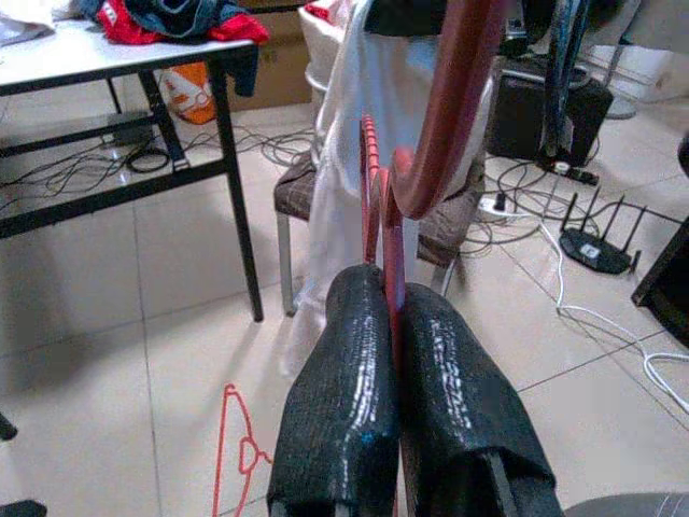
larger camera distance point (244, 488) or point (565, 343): point (565, 343)
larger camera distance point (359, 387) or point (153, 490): point (153, 490)
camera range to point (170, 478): 879 millimetres
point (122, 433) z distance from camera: 952 millimetres
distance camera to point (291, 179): 944 millimetres
